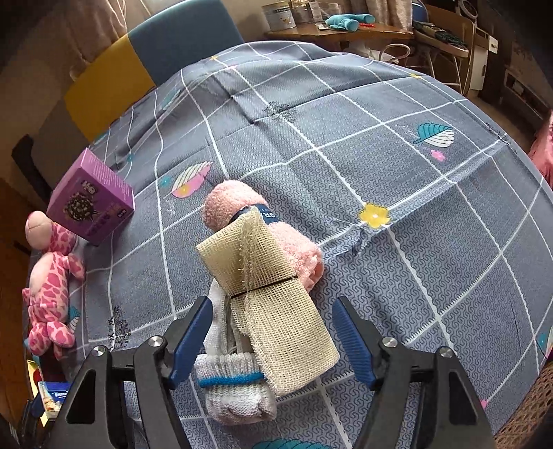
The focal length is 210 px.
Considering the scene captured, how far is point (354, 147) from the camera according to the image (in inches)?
8.13

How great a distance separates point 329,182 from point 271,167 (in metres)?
0.066

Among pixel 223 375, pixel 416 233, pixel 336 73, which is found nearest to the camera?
pixel 223 375

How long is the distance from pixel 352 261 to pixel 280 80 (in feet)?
1.083

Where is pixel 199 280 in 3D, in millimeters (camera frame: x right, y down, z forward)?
(-68, 37, 190)

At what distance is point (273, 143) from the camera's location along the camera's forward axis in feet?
0.801

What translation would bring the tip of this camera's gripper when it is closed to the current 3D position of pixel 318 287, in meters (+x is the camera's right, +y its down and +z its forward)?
(0.034, -0.002, 0.025)

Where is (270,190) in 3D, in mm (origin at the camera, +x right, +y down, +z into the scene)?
(-1, -50, 207)

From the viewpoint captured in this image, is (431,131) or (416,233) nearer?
(416,233)

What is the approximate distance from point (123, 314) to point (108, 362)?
7.34 inches

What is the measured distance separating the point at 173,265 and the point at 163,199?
0.346 feet

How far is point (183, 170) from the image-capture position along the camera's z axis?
0.270 m

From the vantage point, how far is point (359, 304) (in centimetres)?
14.0

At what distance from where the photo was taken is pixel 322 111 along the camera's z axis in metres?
0.247

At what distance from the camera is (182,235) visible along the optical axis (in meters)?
0.220

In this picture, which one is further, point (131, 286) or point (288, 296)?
point (131, 286)

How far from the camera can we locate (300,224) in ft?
0.605

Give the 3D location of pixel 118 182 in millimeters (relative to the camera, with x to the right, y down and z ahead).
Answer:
(-235, -89, 254)

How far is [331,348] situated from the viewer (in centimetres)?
10.7

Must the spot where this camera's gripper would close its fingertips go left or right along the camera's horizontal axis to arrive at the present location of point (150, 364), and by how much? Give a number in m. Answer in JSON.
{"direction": "left", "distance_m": 0.043}

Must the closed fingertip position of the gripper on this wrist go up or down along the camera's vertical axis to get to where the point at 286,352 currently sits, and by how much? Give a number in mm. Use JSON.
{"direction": "down", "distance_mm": 22}

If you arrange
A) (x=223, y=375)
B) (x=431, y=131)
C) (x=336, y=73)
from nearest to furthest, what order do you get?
(x=223, y=375)
(x=431, y=131)
(x=336, y=73)

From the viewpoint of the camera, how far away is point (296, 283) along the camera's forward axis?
0.118 metres

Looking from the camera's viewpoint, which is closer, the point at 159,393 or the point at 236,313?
the point at 159,393

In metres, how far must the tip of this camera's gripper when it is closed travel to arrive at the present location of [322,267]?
0.047

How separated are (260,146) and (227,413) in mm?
265
